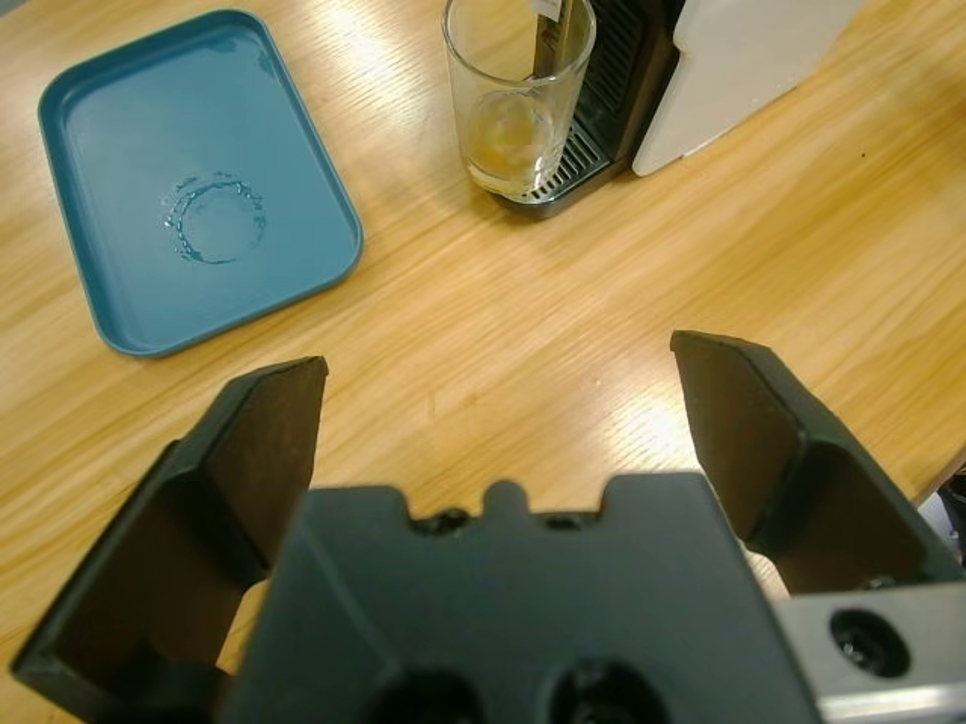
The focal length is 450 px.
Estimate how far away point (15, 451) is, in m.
0.26
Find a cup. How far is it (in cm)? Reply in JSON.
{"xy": [518, 53], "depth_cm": 28.5}
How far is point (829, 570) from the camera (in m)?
0.07
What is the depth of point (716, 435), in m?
0.10
